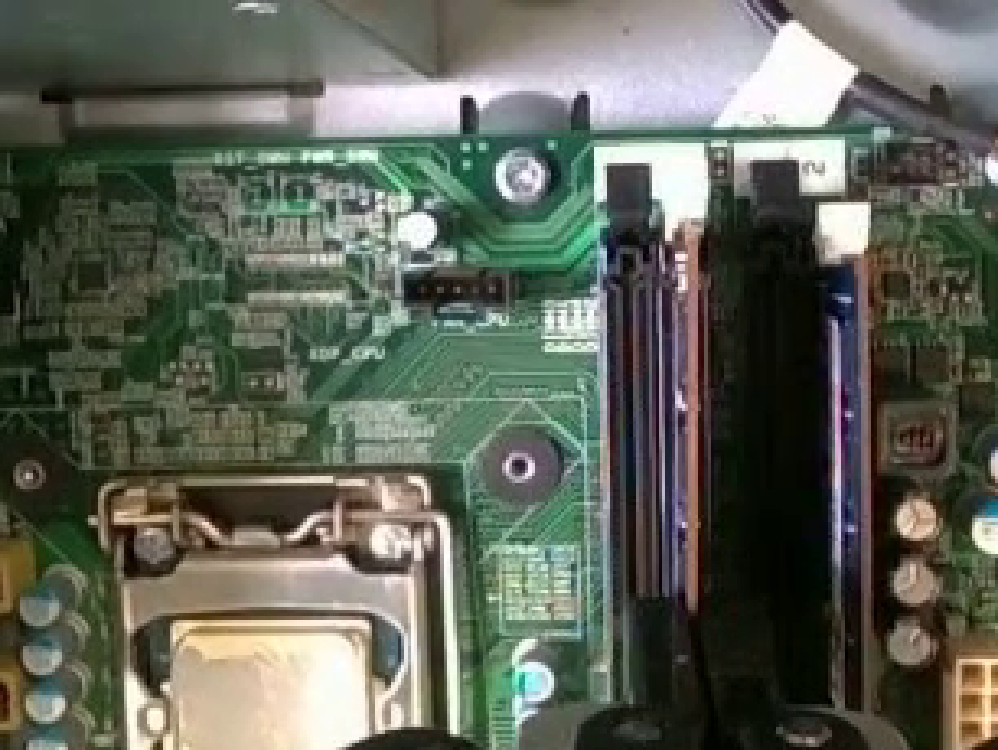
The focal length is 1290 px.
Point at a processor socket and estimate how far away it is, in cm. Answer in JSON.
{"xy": [285, 598], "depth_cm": 19.1}
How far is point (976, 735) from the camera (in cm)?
18.4
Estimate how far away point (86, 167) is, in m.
0.19
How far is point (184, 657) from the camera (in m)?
0.19
